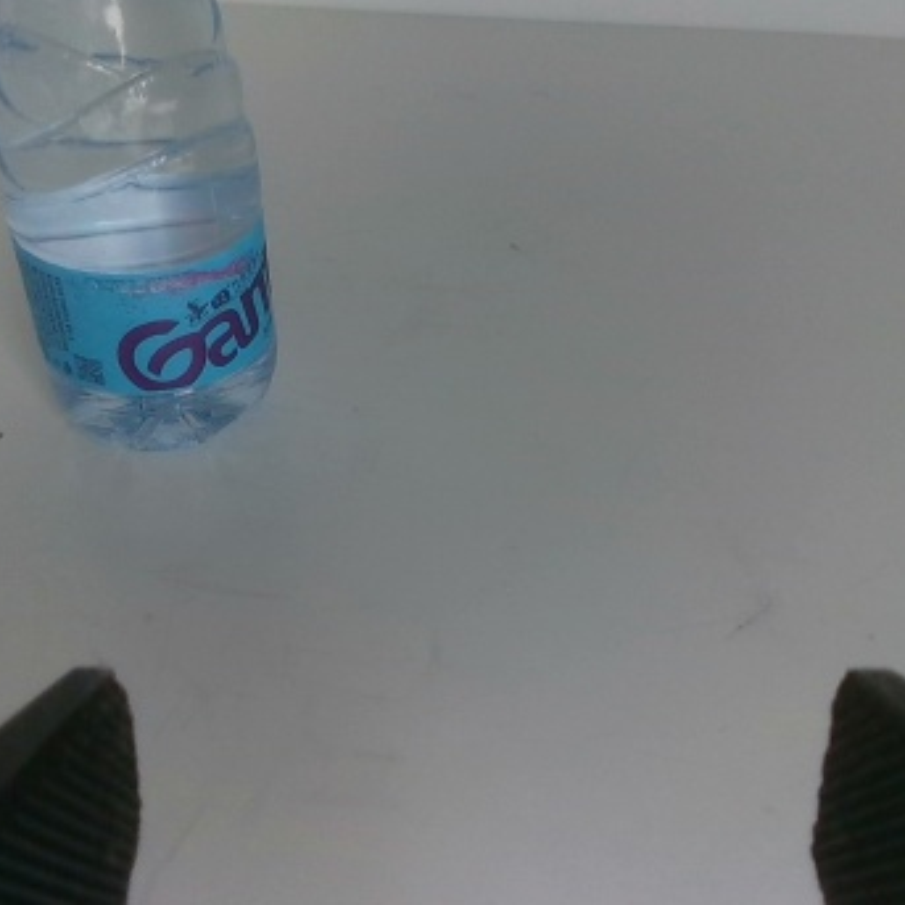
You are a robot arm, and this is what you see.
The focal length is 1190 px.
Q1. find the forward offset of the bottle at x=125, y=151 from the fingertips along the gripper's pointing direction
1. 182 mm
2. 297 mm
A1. 1. 182 mm

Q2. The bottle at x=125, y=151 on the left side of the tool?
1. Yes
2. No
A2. 1. Yes

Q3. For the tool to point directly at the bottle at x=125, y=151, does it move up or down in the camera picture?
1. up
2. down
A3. 1. up

